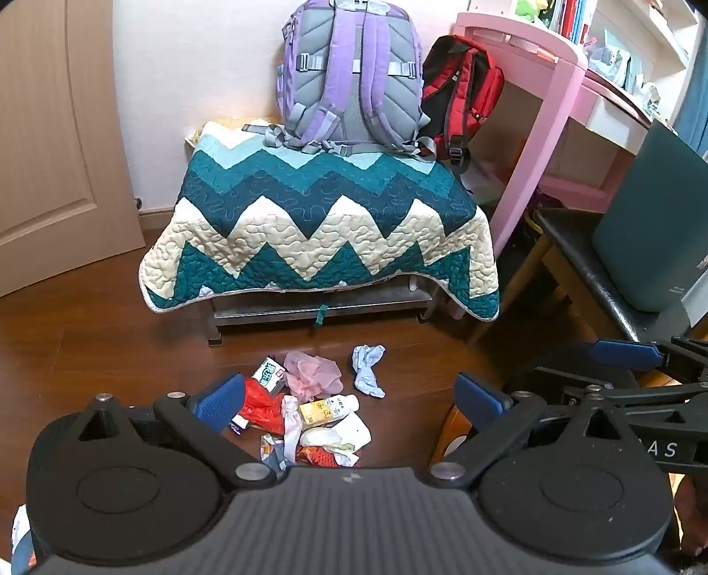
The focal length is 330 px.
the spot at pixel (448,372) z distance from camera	33.4 inches
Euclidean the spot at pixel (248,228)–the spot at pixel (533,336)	36.6 inches
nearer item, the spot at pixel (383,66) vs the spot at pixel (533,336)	the spot at pixel (383,66)
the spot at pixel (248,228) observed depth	21.4 inches
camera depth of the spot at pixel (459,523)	1.7 inches
